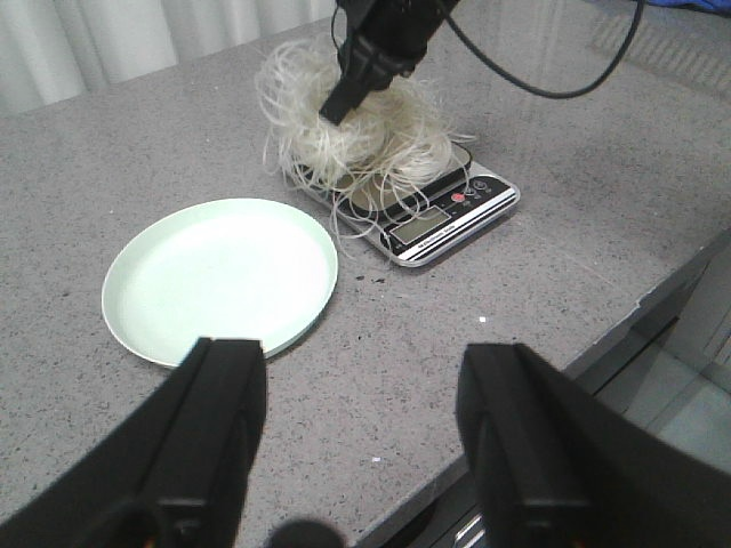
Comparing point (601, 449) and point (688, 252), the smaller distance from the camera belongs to point (601, 449).
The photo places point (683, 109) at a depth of sixty-four centimetres.
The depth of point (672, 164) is fifty-six centimetres.
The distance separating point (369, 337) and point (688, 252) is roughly twenty-eight centimetres.
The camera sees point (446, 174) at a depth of fifty-one centimetres.
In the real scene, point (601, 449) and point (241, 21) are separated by eighty-four centimetres, point to point.
